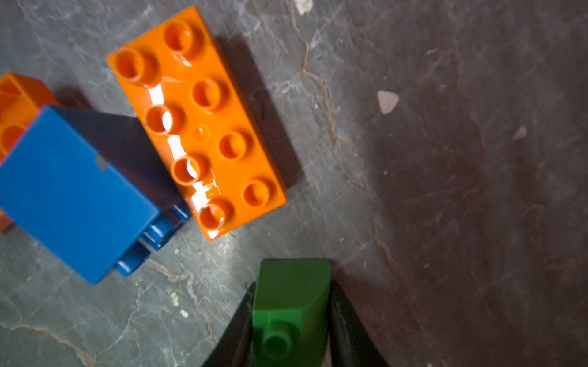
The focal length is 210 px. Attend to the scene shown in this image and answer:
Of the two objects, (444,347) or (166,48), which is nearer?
(166,48)

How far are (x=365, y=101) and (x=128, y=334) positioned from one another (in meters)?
0.149

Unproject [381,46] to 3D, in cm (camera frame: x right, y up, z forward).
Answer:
(3.6, 4.9, 8.2)

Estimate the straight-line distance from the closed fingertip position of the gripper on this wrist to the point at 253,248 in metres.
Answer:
0.026

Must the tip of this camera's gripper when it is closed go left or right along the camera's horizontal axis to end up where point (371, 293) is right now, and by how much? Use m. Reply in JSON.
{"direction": "right", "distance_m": 0.040}

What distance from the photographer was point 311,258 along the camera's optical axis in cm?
9.5

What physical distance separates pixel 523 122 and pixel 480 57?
0.032 m

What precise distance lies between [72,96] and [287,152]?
0.290 feet

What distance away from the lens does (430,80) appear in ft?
0.276

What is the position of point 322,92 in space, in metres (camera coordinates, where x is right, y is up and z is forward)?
(0.013, 0.033, 0.084)

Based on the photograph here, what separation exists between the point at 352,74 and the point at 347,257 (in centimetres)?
7.4

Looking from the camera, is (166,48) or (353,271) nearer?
(166,48)

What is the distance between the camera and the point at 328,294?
0.081m

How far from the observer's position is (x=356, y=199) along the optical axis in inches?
3.58

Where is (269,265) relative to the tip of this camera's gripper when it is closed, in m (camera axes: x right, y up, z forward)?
(-0.008, 0.015, -0.004)

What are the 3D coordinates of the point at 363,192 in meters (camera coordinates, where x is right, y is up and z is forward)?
(0.032, -0.006, 0.091)

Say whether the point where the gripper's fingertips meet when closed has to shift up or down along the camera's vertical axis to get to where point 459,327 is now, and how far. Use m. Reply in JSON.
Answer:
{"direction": "down", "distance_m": 0.019}

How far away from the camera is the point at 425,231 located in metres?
0.094

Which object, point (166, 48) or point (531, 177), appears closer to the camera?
point (166, 48)

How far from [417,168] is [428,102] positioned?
2.6cm

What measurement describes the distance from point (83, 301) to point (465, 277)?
181mm

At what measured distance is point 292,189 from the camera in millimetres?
90

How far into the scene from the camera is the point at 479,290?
99 millimetres

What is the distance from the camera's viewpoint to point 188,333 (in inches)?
3.95

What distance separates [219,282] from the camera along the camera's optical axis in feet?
0.316
